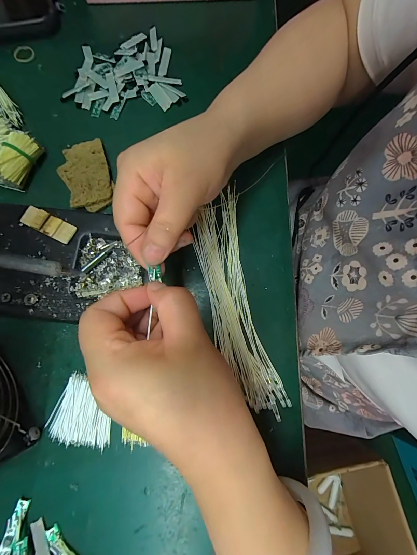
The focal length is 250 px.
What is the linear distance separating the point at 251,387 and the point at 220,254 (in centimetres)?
11.8

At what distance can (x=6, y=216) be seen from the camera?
239 mm

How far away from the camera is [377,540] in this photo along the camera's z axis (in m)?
0.781

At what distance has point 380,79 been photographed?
233 mm

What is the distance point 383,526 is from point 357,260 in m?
1.116

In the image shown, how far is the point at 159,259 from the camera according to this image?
0.166m

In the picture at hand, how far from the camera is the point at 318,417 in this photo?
35.1cm

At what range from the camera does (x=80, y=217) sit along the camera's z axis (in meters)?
0.237

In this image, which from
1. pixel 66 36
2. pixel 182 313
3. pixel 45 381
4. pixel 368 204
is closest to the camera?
pixel 182 313

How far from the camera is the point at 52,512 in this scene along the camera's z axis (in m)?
0.195

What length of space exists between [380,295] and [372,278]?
0.013m

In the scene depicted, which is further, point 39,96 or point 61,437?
point 39,96

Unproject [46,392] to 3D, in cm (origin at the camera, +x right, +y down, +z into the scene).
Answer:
(-13.6, 9.7, 21.4)

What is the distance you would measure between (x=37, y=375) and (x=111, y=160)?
0.698 ft

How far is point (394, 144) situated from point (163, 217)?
16.5 cm

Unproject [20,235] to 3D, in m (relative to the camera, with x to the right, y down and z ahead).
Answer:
(-0.171, -0.038, 0.235)

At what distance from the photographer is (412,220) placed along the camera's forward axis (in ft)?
0.541

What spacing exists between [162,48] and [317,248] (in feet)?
0.941

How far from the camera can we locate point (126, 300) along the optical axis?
0.506 ft

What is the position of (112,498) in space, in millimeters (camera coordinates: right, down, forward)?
(-74, 170, 195)

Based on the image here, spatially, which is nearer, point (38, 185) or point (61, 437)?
point (61, 437)

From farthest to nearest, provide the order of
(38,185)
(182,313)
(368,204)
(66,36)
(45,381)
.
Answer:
(66,36), (38,185), (45,381), (368,204), (182,313)

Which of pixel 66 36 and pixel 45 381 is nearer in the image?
pixel 45 381
